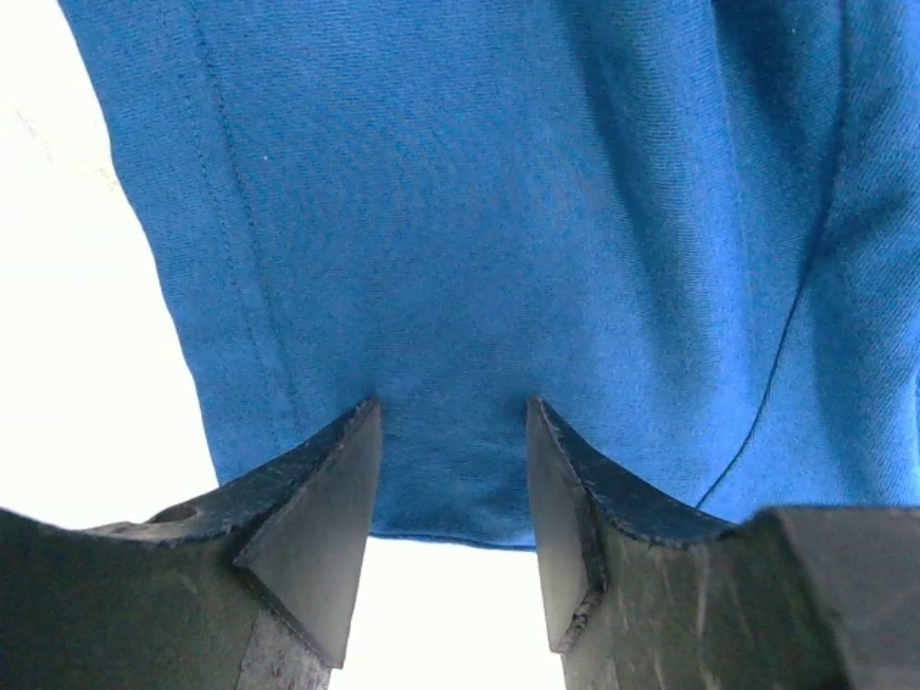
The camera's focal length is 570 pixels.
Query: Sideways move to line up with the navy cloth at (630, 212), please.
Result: Right by 4.0 cm.
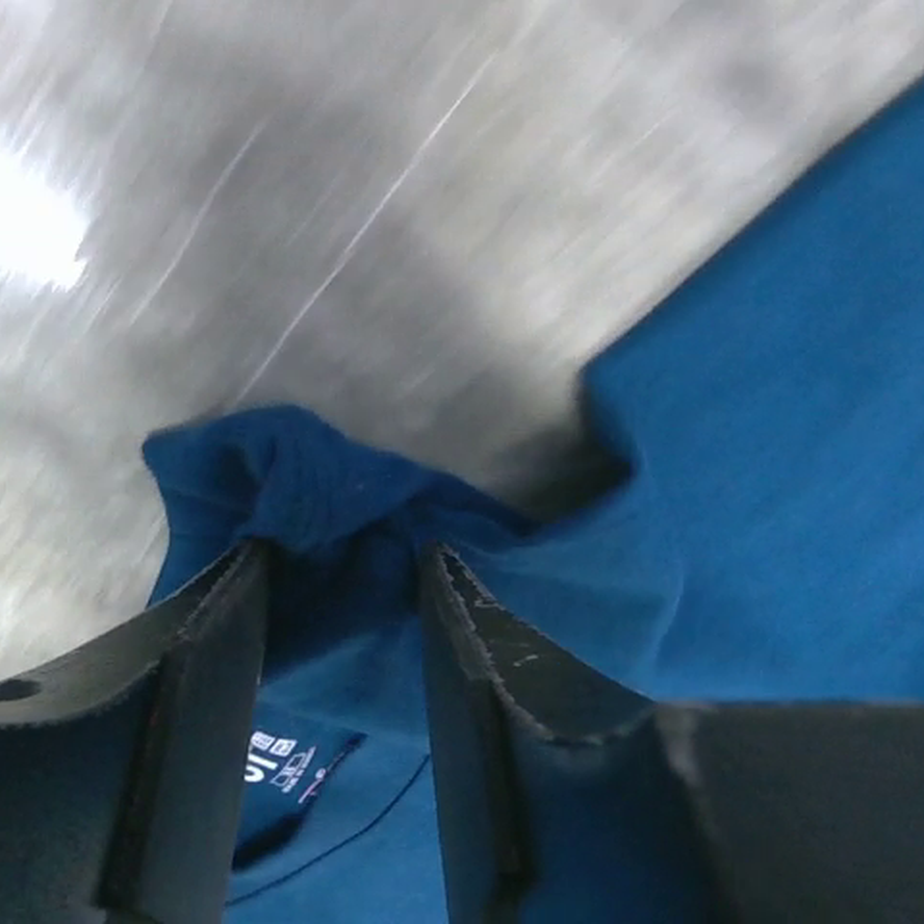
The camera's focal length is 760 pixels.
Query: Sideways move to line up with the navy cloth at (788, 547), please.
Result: Right by 10.5 cm.
